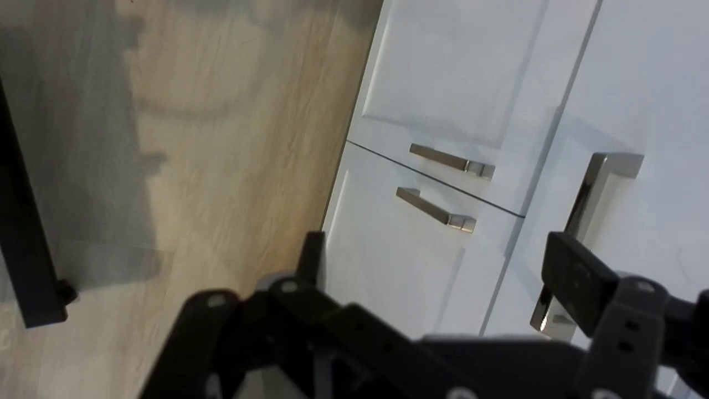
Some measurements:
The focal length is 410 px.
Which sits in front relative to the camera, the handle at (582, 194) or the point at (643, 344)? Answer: the point at (643, 344)
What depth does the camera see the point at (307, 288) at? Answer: approx. 11.4 cm
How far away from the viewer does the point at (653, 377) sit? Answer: approx. 7.4 cm
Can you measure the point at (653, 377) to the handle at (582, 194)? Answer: approx. 24.4 cm
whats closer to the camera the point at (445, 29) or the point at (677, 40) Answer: the point at (677, 40)
